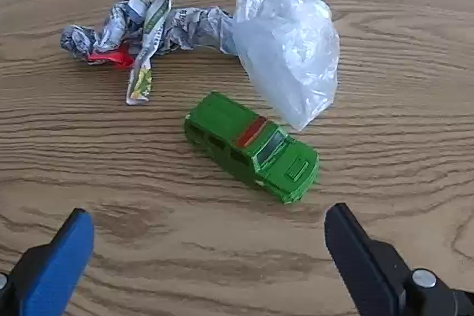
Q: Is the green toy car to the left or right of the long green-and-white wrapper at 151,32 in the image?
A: Right
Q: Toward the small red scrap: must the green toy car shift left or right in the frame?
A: Left
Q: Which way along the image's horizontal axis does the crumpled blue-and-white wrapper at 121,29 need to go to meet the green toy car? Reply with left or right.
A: Right
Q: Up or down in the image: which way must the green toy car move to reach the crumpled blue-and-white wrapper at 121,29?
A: Up
